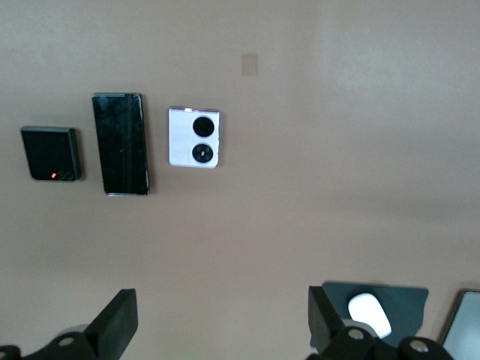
### Which way, left or right, should the lilac flip phone at pixel (x=194, y=136) be dragged across the image to reach the long black slab at pixel (x=120, y=142)?
Left

### Horizontally, does moving the gripper right lead away from the small black flip phone at pixel (x=49, y=154)? Yes or no?
Yes

